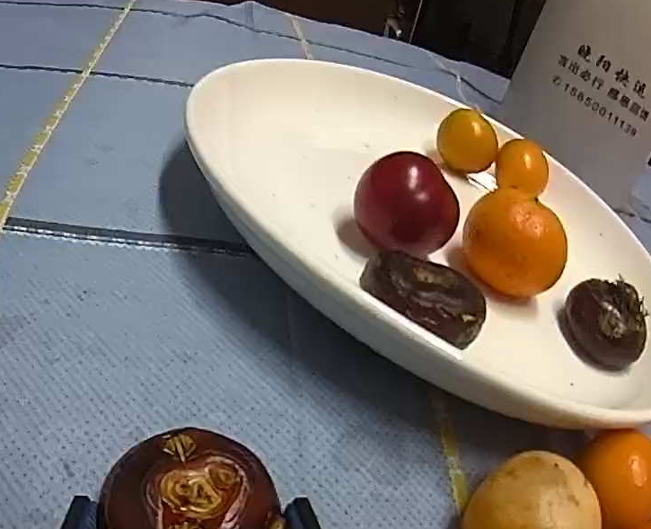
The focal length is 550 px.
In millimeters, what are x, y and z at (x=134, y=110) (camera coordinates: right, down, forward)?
(-98, -86, 278)

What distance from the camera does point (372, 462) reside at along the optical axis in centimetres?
15.3

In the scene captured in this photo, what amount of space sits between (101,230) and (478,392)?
0.14 metres

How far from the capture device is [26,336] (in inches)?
5.70

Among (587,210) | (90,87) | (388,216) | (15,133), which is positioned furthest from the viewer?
(587,210)

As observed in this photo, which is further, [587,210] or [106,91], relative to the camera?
[587,210]

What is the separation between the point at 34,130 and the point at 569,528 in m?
0.27

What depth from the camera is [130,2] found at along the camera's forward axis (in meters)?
0.46

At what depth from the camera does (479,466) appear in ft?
0.55

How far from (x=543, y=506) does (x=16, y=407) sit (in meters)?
0.14

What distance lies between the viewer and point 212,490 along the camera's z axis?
0.343 ft

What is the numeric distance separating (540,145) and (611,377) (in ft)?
0.87

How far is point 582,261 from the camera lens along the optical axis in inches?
11.89

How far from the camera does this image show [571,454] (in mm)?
188

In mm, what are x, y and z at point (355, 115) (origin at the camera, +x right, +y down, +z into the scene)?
(21, -89, 325)

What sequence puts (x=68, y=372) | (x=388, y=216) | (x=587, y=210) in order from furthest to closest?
1. (x=587, y=210)
2. (x=388, y=216)
3. (x=68, y=372)

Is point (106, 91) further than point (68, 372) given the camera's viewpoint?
Yes

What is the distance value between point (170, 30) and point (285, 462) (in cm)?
37.7

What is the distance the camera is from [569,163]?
1.379 ft

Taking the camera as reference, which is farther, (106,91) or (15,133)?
(106,91)

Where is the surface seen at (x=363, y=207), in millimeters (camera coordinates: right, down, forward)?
(15, -22, 210)

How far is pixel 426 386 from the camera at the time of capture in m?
0.19
